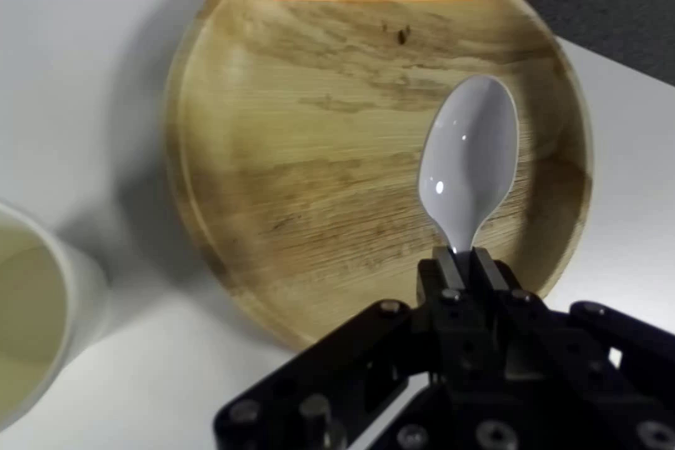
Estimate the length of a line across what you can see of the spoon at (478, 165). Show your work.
Actual size ≈ 3.8 cm
Opposite edges: (422, 153), (514, 174)
Size in the image = √((514 − 422)² + (174 − 153)²) = 94 px
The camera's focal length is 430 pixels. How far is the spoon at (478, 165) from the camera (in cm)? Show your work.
Distance from the camera = focal length × actual size ÷ size in the image = 430 × 3.8 ÷ 94 = 17.4 cm
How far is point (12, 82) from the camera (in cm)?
21.1
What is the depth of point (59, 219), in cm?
21.2
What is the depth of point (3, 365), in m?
0.196
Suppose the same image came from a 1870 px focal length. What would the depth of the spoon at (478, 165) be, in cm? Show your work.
Distance from the camera = focal length × actual size ÷ size in the image = 1870 × 3.8 ÷ 94 = 75.6 cm
